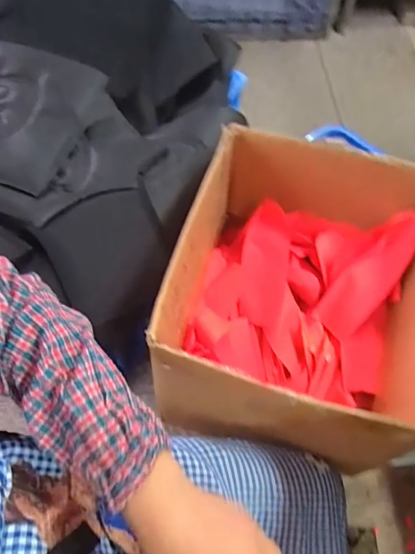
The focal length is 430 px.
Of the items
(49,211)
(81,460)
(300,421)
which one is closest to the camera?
(81,460)

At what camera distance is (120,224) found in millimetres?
633

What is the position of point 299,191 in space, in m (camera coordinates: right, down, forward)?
(0.143, -0.125, 0.718)

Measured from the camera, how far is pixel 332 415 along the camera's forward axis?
0.442 metres

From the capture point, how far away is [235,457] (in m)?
0.488

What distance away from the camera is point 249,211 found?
0.785 metres

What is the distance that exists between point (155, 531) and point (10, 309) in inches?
7.72

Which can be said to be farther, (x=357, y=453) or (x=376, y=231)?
(x=376, y=231)

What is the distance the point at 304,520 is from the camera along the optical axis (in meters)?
0.483

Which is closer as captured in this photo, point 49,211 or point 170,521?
point 170,521

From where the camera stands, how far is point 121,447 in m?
0.296

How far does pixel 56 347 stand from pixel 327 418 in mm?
292

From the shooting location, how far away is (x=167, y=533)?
264 millimetres

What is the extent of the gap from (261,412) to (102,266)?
1.007 feet

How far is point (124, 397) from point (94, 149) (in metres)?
0.522

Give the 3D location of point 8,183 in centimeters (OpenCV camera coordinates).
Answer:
(-29.2, -12.8, 64.9)

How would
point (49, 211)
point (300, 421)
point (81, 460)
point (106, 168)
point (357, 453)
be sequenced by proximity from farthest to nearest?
point (106, 168)
point (49, 211)
point (357, 453)
point (300, 421)
point (81, 460)

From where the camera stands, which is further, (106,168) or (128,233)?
(106,168)

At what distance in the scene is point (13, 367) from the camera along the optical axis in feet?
1.067

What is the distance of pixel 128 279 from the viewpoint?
0.626 metres

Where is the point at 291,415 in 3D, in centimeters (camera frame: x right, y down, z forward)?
(9.5, 15.9, 46.7)

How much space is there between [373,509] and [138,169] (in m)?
0.841

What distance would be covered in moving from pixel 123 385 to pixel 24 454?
4.57 inches
